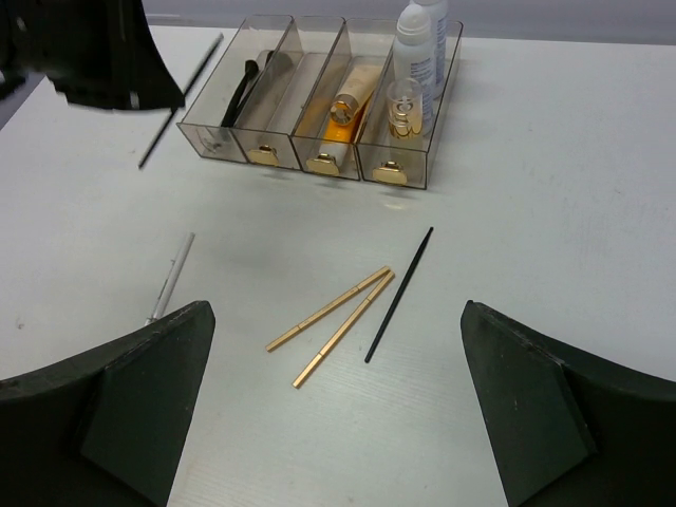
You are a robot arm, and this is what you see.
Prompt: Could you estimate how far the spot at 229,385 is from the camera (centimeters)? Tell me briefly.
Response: 41.7 cm.

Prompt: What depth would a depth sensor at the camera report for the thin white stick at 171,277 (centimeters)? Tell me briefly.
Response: It's roughly 48.8 cm from the lens.

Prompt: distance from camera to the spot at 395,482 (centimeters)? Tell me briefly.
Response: That's 35.1 cm.

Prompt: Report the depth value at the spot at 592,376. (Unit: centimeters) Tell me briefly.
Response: Roughly 7.7 cm.

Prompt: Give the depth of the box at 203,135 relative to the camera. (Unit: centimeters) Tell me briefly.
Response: The box at 203,135 sits about 52.7 cm away.

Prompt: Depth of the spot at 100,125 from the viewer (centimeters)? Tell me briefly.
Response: Approximately 65.1 cm.

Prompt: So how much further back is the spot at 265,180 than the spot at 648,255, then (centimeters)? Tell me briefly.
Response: Approximately 13.5 cm.

